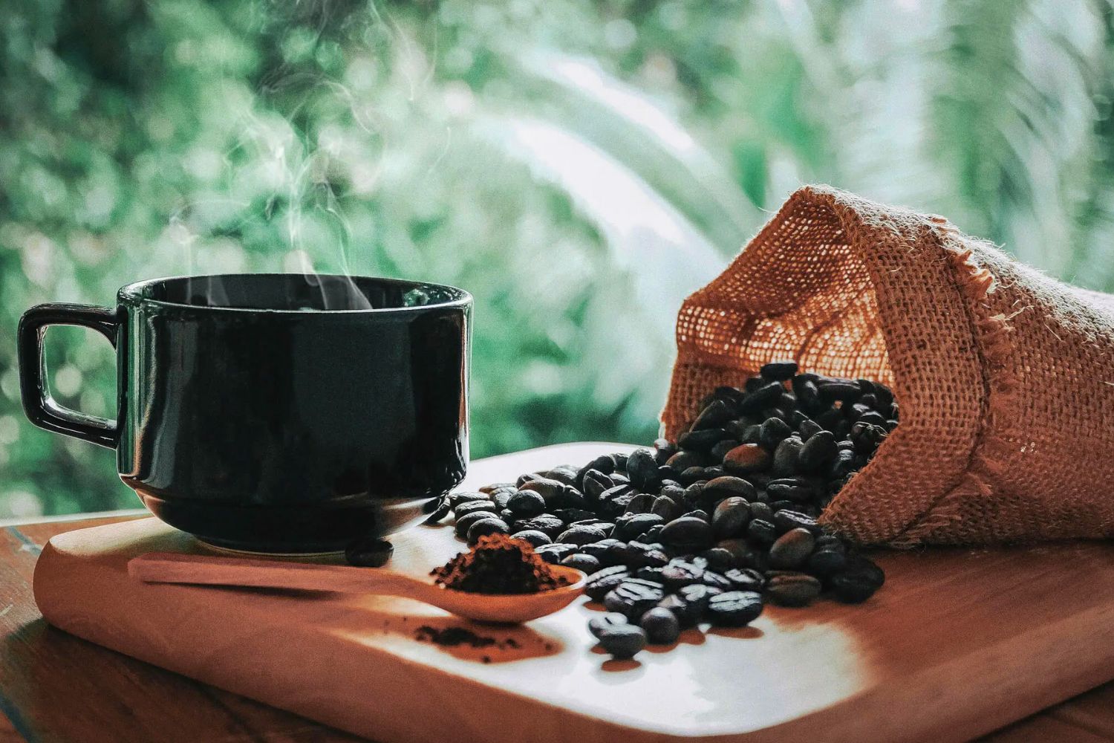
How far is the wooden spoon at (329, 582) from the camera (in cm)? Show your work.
Edge pixels: (130, 576), (584, 590)
Actual span parallel to the image plane ≈ 9.7 cm
Span in pixels = √((584 - 130)² + (590 - 576)²) = 454 px
Focal length ≈ 1750 px
Depth = focal length · actual span / span in pixels = 1750 · 9.7 / 454 = 37.4 cm
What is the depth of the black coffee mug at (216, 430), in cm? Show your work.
Edge pixels: (22, 408), (470, 408)
Actual span parallel to the image plane ≈ 9.6 cm
Span in pixels = 470 - 22 = 448 px
Depth = focal length · actual span / span in pixels = 1750 · 9.6 / 448 = 37.5 cm
